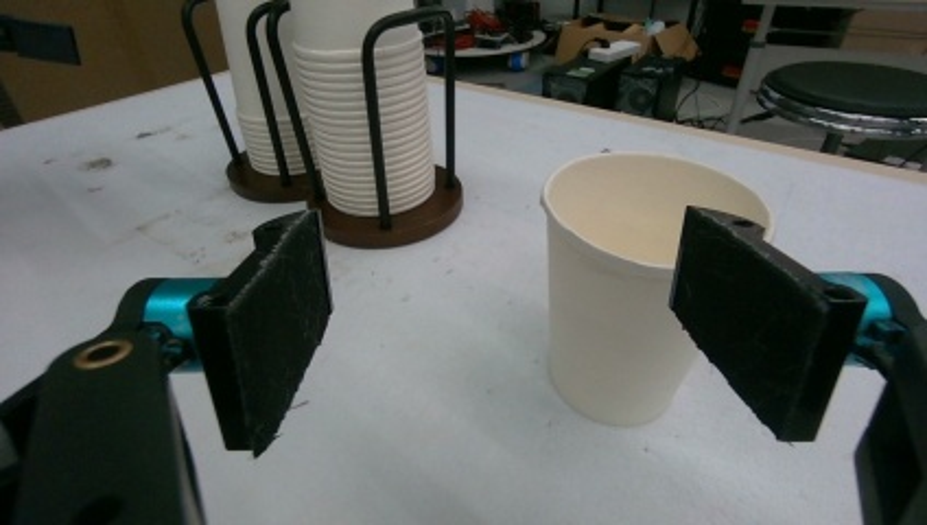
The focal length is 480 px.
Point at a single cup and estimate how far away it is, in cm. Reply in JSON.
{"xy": [624, 318], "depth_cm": 15.2}
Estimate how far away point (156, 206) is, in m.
0.35
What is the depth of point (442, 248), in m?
0.30
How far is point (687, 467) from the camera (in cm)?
17.8
